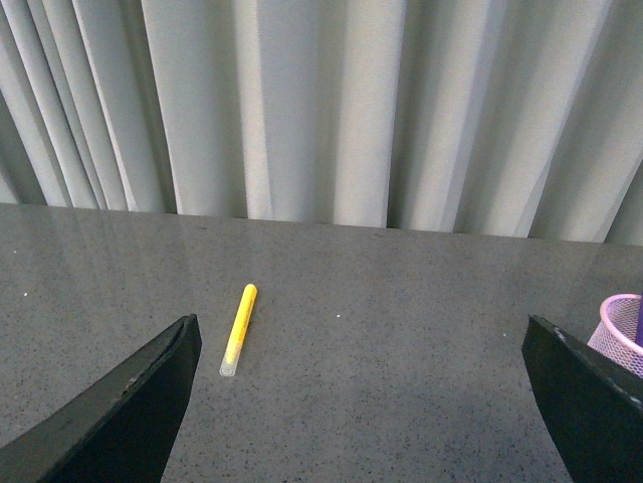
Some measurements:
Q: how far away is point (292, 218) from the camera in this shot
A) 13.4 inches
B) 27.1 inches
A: B
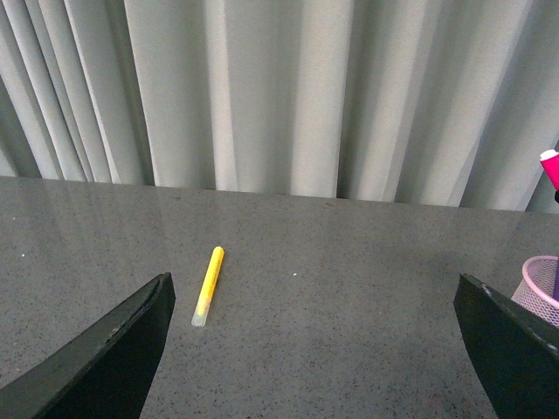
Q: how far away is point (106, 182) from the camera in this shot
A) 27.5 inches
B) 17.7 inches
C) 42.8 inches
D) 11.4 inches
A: A
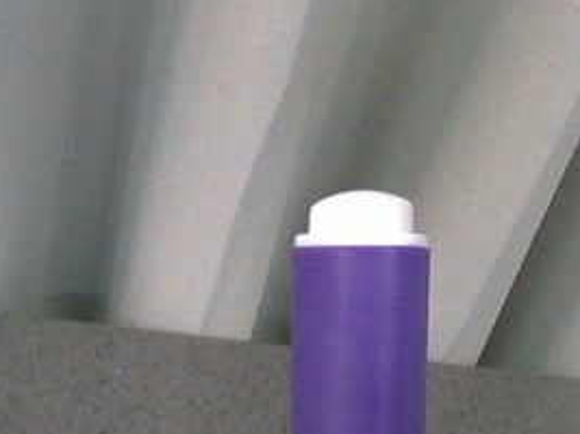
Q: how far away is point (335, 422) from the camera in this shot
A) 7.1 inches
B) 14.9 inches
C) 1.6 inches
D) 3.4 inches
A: D
